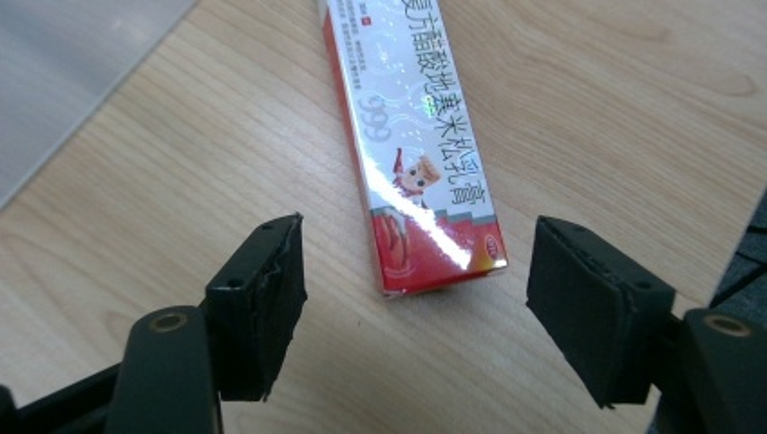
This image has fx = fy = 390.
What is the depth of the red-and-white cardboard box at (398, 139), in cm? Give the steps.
True size ~ 4.1 cm
Edge pixels: (351, 150), (471, 123)
Size in pixels = sqrt((471 - 351)**2 + (150 - 123)**2) = 123 px
Depth = focal length * true size / size in pixels = 390 * 4.1 / 123 = 13.0 cm
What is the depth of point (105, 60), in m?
0.16
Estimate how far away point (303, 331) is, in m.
0.14
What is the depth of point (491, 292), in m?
0.14
